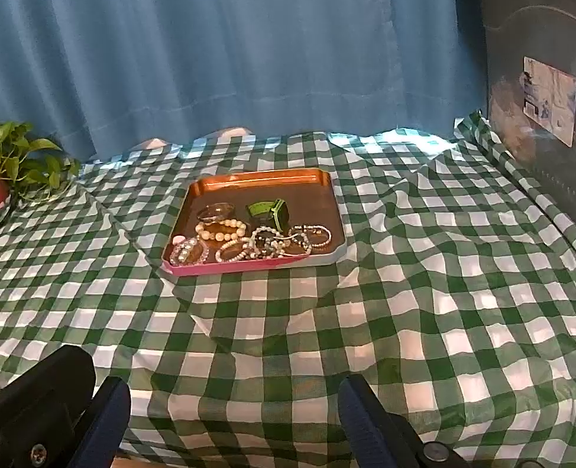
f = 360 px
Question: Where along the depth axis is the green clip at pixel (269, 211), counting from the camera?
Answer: 52.7cm

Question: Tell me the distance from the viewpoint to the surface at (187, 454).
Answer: 34.6cm

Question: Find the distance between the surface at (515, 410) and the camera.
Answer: 27.0cm

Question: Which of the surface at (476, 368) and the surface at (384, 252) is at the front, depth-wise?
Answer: the surface at (476, 368)

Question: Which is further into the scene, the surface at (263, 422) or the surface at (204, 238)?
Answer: the surface at (204, 238)

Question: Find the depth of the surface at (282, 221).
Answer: 51.4cm

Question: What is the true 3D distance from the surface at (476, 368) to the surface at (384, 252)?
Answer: 19.5cm

